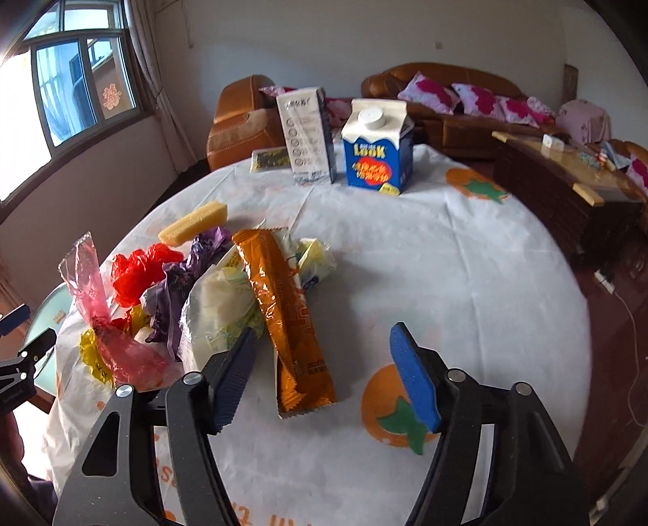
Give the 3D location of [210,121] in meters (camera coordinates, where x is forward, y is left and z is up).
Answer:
(2.147, 1.167, 1.533)

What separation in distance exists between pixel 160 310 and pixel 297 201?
0.208 m

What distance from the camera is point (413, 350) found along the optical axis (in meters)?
0.088

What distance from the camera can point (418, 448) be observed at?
0.323 feet

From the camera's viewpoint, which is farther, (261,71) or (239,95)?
(261,71)

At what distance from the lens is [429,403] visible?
65 millimetres

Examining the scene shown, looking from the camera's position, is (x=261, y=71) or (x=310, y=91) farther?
(x=261, y=71)

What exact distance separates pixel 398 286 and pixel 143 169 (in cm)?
233.1

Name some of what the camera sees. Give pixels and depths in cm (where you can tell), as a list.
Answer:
- wooden coffee table (567, 178)
- purple bag (177, 283): 16.6 cm
- tall white carton (307, 137): 29.0 cm
- blue LOOK carton (376, 149): 26.4 cm
- dark flat packet (271, 158): 38.6 cm
- pale bag (218, 307): 13.9 cm

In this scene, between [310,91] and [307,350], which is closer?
[307,350]

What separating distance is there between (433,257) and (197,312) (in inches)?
7.29

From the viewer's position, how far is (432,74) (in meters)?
1.720

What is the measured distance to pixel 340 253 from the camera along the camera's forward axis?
0.224 m

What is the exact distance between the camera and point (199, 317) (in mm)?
127

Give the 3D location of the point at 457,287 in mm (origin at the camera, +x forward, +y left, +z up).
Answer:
(172, -105, -17)

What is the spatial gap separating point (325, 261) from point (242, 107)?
1.362 meters

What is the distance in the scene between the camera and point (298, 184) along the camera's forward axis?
1.119 ft

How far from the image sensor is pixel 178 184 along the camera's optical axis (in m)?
2.150
